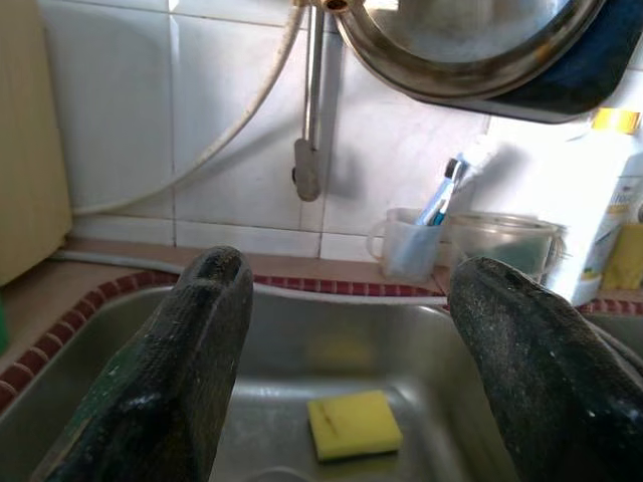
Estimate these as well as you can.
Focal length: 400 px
<question>Hey, how wide's the yellow sponge seen at x=354, y=425?</question>
<answer>I'd say 70 mm.</answer>
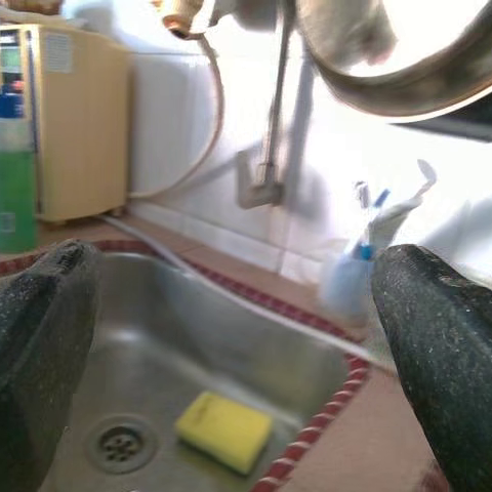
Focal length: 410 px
<question>Hey, how wide's the sponge seen at x=224, y=427?</question>
<answer>I'd say 100 mm.</answer>
